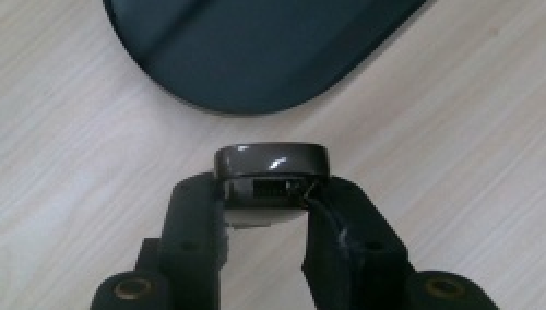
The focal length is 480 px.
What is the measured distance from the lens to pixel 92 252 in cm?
26.0

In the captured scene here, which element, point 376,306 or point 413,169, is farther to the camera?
point 413,169

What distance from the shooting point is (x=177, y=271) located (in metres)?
0.07

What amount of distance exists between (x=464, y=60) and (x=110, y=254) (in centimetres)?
23.5

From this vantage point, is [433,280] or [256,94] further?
[256,94]

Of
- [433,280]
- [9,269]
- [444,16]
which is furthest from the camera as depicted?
[444,16]

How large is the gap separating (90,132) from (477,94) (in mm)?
225

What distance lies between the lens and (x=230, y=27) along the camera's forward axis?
272 millimetres

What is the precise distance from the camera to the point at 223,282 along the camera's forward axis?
10.69 inches

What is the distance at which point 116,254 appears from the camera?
263 millimetres

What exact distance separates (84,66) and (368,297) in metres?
0.23

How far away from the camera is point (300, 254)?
0.28 metres

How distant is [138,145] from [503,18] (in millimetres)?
224

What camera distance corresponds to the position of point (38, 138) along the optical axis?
25.6cm

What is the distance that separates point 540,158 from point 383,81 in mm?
106

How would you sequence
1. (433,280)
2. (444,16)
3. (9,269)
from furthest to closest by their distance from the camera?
(444,16)
(9,269)
(433,280)

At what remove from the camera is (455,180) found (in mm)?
293

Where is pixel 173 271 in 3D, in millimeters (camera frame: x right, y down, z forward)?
(-16, 19, 75)

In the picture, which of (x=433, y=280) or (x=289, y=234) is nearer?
(x=433, y=280)

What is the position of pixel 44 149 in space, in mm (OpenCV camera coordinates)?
(-129, -3, 256)

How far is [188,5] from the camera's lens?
26.8 centimetres

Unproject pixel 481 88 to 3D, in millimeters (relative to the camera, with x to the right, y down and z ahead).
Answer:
(121, -38, 295)

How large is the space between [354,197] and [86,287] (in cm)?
21.5
